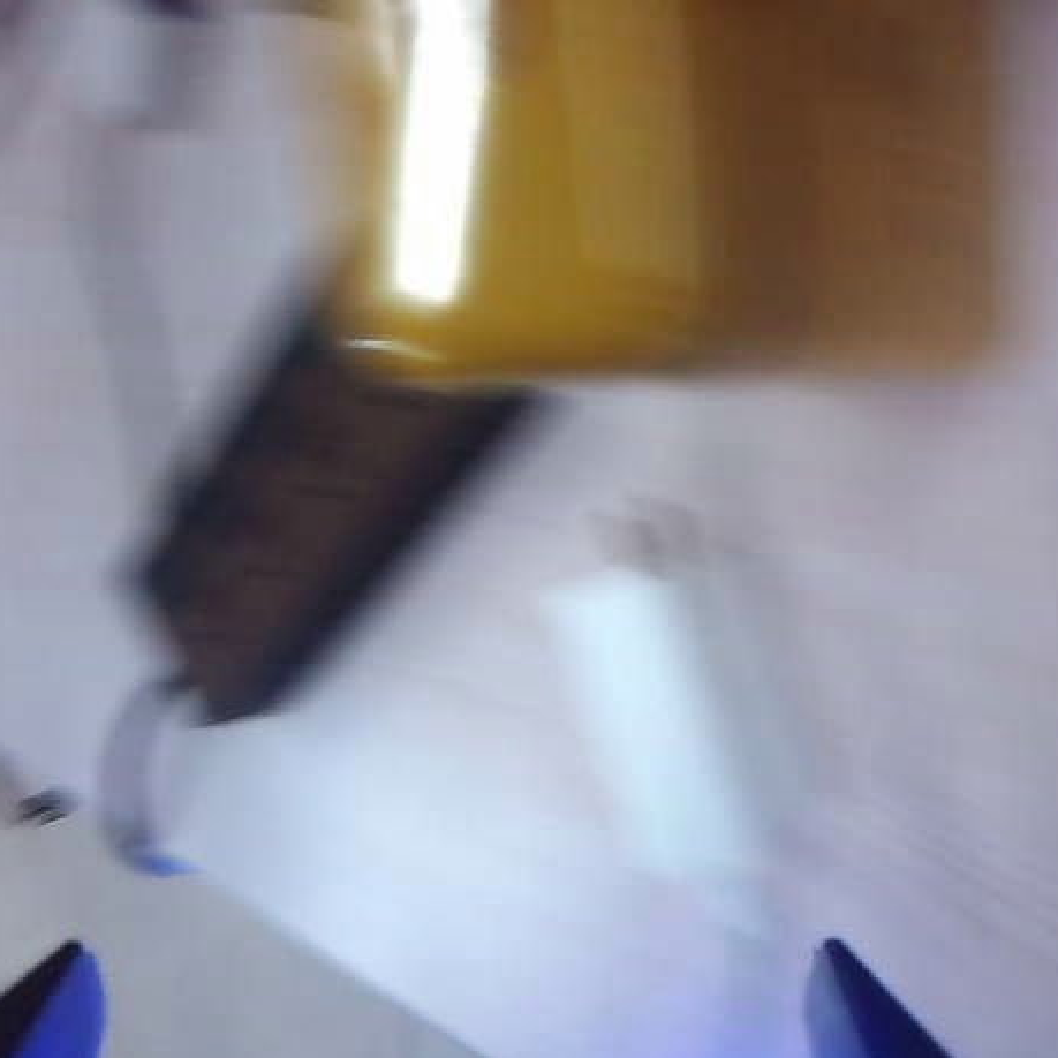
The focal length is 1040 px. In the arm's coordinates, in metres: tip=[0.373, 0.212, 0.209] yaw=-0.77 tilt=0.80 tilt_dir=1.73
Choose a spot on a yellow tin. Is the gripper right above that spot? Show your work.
Yellow tin: at (678, 187)
Going straight down, the gripper lands at: (1032, 669)
Error right in the image ≈ -0.006 m
Error up in the image ≈ 0.076 m
Image right, in the arm's axes = (cos(yaw), sin(yaw)) = (cos(-0.77), sin(-0.77)) = (0.718, -0.696)
Image up, in the arm's axes = (-sin(yaw), cos(yaw)) = (0.696, 0.718)
Move = error right × image right + error up × image up = -0.006 × (0.718, -0.696) + 0.076 × (0.696, 0.718) = (0.049, 0.059) m
Goal = tip + move = (0.373, 0.212) + (0.049, 0.059) = (0.422, 0.271) m
Length of the move = √(0.049² + 0.059²) = 0.077 m
Lined up (within 0.02 m)? 0.077 ≥ 0.02, so no
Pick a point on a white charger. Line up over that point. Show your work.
White charger: at (644, 727)
Going straight down, the gripper lands at: (1032, 669)
Error right in the image ≈ -0.098 m
Error up in the image ≈ -0.032 m
Image right, in the arm's axes = (cos(yaw), sin(yaw)) = (cos(-0.77), sin(-0.77)) = (0.718, -0.696)
Image up, in the arm's axes = (-sin(yaw), cos(yaw)) = (0.696, 0.718)
Move = error right × image right + error up × image up = -0.098 × (0.718, -0.696) + (-0.032) × (0.696, 0.718) = (-0.093, 0.045) m
Goal = tip + move = (0.373, 0.212) + (-0.093, 0.045) = (0.280, 0.257) m
Length of the move = √((-0.093)² + 0.045²) = 0.103 m
Lined up to begin with (within 0.02 m)? 0.103 ≥ 0.02, so no
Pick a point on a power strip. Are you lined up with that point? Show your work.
Power strip: at (312, 542)
Going straight down, the gripper lands at: (1032, 669)
Error right in the image ≈ -0.199 m
Error up in the image ≈ 0.014 m
Image right, in the arm's axes = (cos(yaw), sin(yaw)) = (cos(-0.77), sin(-0.77)) = (0.718, -0.696)
Image up, in the arm's axes = (-sin(yaw), cos(yaw)) = (0.696, 0.718)
Move = error right × image right + error up × image up = -0.199 × (0.718, -0.696) + 0.014 × (0.696, 0.718) = (-0.133, 0.149) m
Goal = tip + move = (0.373, 0.212) + (-0.133, 0.149) = (0.240, 0.361) m
Length of the move = √((-0.133)² + 0.149²) = 0.200 m
Lined up (within 0.02 m)? 0.200 ≥ 0.02, so no
